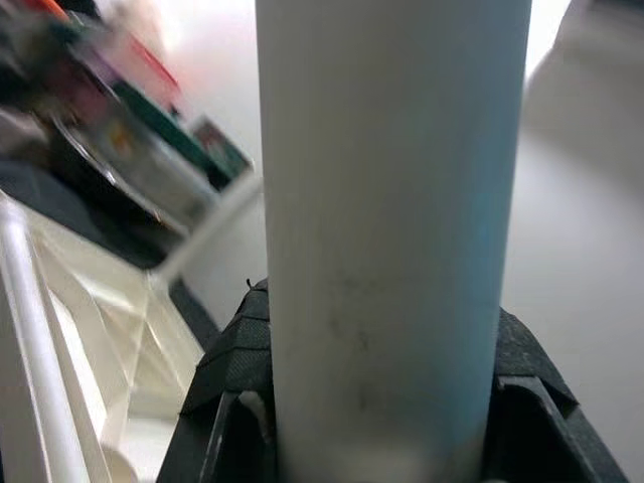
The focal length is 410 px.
(1) Tell me if the spot at (x=499, y=164) is beyond 10 cm from the camera. Write 1 for yes and 0 for no.
Solution: 0
(2) What's the distance from my viewpoint to the spot at (x=549, y=395), in centimetres?
Solution: 6.2 cm
(3) Range to the spot at (x=344, y=186), in centimetres?
Solution: 5.4 cm
(4) Straight-line distance, the spot at (x=499, y=164) to the spot at (x=549, y=395), in centimetres?
Solution: 3.6 cm
(5) Give me the direct distance from the spot at (x=497, y=312) to the spot at (x=358, y=236). Give it in centimetres.
Solution: 2.6 cm
(6) How far into the scene is the spot at (x=271, y=405), counting from the camera, in centimetres?
Solution: 6.3 cm
(7) The spot at (x=479, y=180) is how far from the camera, in centimetres?
Solution: 5.5 cm
(8) What is the true 3D distance from the spot at (x=344, y=186) to the spot at (x=271, y=405), in centimetres?
Solution: 3.5 cm
